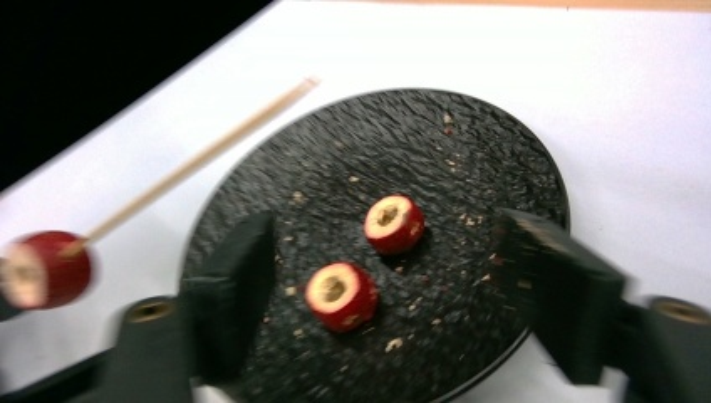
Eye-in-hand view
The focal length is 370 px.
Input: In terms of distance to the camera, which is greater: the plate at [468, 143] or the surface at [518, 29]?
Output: the surface at [518, 29]
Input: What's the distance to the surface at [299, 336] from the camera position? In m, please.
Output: 0.171 m
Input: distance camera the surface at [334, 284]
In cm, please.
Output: 16.6 cm
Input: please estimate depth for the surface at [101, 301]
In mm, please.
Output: 254 mm
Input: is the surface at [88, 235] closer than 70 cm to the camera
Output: yes
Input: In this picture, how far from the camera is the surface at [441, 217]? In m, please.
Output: 0.190 m
